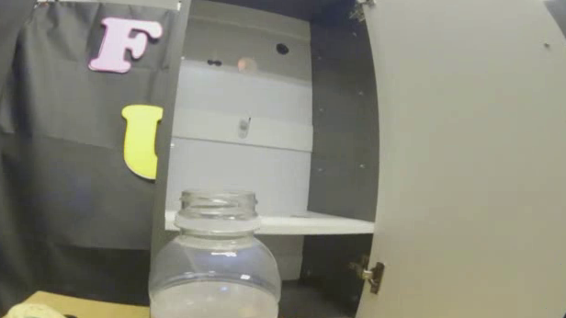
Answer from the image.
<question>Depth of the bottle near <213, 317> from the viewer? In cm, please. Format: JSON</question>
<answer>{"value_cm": 10}</answer>
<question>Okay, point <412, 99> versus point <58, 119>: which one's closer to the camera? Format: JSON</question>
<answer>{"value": "point <412, 99>"}</answer>
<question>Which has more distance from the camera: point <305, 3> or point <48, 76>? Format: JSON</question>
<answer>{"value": "point <48, 76>"}</answer>
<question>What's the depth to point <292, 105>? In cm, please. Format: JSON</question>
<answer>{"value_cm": 73}</answer>
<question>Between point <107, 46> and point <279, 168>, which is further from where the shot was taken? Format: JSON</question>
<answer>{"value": "point <107, 46>"}</answer>
